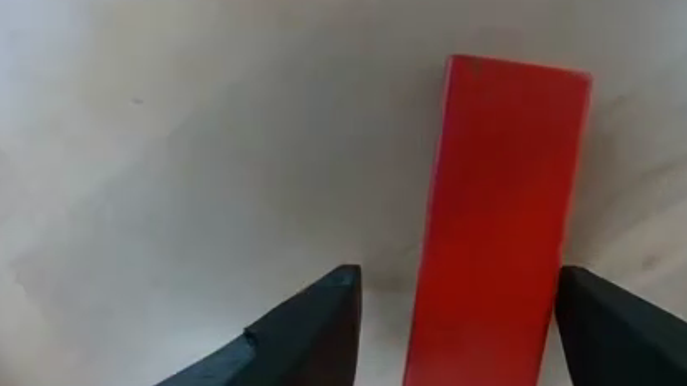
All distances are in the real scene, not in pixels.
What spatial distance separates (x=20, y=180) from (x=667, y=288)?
135mm

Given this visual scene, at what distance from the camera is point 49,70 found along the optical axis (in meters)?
0.12

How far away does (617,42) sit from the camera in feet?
0.29

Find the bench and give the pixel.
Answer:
[133, 112]

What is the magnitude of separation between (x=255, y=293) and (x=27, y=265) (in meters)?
0.05

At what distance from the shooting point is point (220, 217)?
0.379ft

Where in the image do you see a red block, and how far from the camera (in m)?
[491, 255], 0.092 m

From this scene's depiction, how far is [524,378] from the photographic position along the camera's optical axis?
0.307 ft

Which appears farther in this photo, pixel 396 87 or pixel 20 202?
pixel 20 202

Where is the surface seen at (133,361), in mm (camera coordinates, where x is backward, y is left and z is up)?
(-128, 46, -38)

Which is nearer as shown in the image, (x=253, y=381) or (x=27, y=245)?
(x=253, y=381)

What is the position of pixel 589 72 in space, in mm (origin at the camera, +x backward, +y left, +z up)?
(-91, -44, 22)

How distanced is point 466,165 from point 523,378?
0.04 meters

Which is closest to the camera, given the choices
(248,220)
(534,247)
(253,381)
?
(253,381)

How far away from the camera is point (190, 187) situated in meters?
0.12

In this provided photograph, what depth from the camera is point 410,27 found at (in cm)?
9.8

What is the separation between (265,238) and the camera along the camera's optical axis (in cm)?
11.4

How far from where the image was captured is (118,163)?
11.9 cm

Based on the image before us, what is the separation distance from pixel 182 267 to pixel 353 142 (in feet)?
0.15
